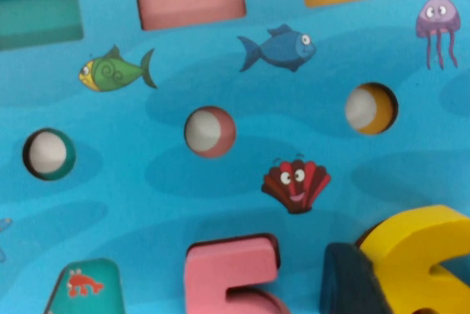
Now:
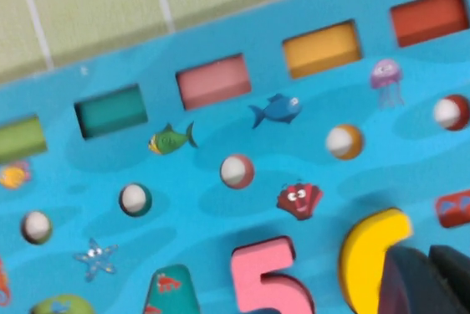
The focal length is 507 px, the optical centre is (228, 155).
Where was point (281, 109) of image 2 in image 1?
[285, 48]
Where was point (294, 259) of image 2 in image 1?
[279, 269]
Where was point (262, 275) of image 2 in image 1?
[228, 290]
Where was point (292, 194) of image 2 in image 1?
[286, 175]
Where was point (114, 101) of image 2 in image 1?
[34, 2]
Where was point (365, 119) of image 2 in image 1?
[402, 79]
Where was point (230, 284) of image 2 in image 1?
[177, 295]
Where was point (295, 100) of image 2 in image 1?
[306, 38]
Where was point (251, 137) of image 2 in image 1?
[236, 84]
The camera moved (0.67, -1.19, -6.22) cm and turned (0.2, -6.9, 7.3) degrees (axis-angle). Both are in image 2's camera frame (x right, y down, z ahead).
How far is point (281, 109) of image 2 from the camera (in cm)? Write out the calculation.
Match in image 1: (285, 48)
Lens distortion: small
Corrected for the turn = (285, 48) rotated by (-0.2, 6.9, -7.3) degrees = (333, 37)
Parallax in y = 37 − 109 = -72 px
Pixels from centre = 37 − 155 = -118 px
Depth = (focal length × move down − pixels from centre × move ahead) ÷ parallax = (507 × (-1.19) − (-118) × (-6.22)) ÷ (-72) = (-603.33 − 733.96) ÷ (-72) = -1337.29 ÷ (-72) = 18.6 cm
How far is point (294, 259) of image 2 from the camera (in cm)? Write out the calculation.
Match in image 1: (279, 269)
Lens distortion: small
Corrected for the turn = (279, 269) rotated by (-0.2, 6.9, -7.3) degrees = (356, 262)
Parallax in x = 356 − 294 = 62 px
Pixels from centre = 356 − 228 = 128 px
Depth = (focal length × move right − pixels from centre × move ahead) ÷ parallax = (507 × 0.67 − 128 × (-6.22)) ÷ 62 = (339.69 − (-796.16)) ÷ 62 = 1135.85 ÷ 62 = 18.3 cm
